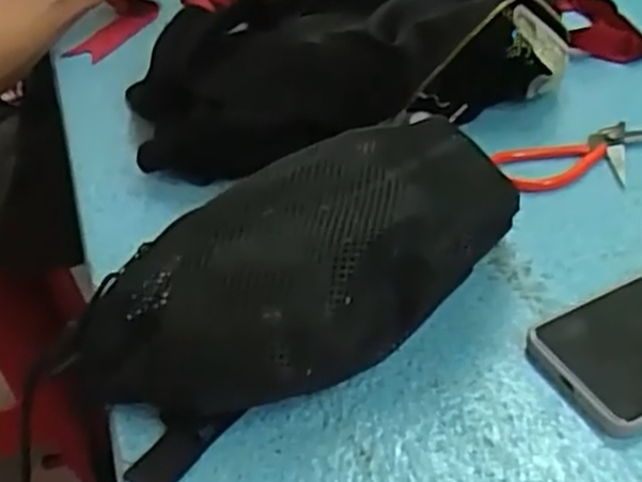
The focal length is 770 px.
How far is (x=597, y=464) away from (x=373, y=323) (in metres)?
0.125

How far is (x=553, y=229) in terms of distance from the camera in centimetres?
49.3

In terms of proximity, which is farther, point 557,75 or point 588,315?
point 557,75

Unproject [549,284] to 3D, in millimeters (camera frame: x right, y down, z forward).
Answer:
(137, 26, 457)

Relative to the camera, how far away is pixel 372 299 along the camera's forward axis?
37.0cm

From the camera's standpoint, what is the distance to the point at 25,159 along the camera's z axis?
31.48 inches

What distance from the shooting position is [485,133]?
0.575 m

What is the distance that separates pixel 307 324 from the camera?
0.365 metres

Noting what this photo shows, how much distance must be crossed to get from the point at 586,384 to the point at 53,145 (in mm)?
602

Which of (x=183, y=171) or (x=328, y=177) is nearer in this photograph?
(x=328, y=177)

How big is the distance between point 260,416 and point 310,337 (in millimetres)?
63

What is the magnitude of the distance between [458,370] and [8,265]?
593 mm

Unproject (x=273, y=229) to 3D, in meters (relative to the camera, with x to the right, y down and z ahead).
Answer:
(-0.024, -0.006, 0.392)

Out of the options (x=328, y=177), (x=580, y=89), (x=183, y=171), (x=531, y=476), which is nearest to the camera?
(x=531, y=476)

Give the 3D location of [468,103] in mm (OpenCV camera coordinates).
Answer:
(117, -110, 603)

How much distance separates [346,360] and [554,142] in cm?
28.1

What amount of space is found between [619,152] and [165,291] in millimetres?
347

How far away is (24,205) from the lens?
76.8cm

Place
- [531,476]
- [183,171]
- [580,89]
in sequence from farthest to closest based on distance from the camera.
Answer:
[580,89], [183,171], [531,476]

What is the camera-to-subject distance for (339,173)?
1.320ft

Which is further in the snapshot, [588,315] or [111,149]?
[111,149]

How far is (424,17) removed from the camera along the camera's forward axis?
1.830 feet

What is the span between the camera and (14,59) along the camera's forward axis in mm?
674
